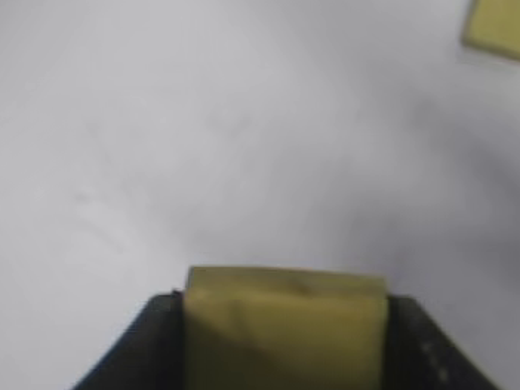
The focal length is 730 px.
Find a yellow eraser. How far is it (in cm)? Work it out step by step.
Location: (286, 343)
Edge pixels: (186, 340), (382, 354)
Size in the image = sqrt((382 - 186)**2 + (354 - 340)**2) = 196 px
Real size ~ 2.9 cm
Distance from the camera = focal length * real size / size in the image = 730 * 2.9 / 196 = 10.8 cm
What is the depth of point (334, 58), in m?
0.234
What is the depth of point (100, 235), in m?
0.242
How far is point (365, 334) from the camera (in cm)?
10.8
